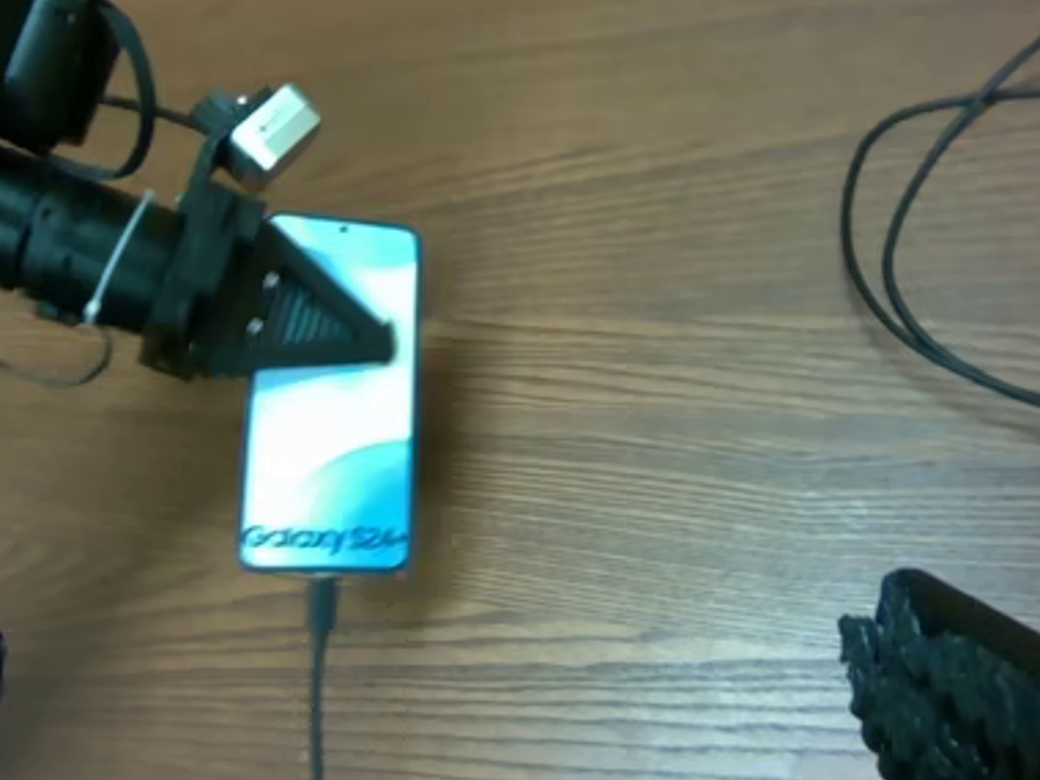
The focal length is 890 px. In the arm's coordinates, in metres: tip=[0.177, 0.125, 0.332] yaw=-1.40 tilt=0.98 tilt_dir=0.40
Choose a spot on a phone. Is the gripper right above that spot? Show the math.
Phone: at (327, 513)
Going straight down, the gripper lands at: (707, 747)
Gap right in the picture ≈ -0.137 m
Gap up in the picture ≈ 0.086 m
Picture right, in the arm's axes = (cos(yaw), sin(yaw)) = (cos(-1.40), sin(-1.40)) = (0.170, -0.985)
Picture up, in the arm's axes = (-sin(yaw), cos(yaw)) = (0.985, 0.170)
Move = gap right × picture right + gap up × picture up = -0.137 × (0.170, -0.985) + 0.086 × (0.985, 0.170) = (0.061, 0.150) m
Goal = tip + move = (0.177, 0.125) + (0.061, 0.150) = (0.238, 0.275) m
Distance to move = √(0.061² + 0.150²) = 0.162 m
Lined up (within 0.02 m)? 0.162 ≥ 0.02, so no
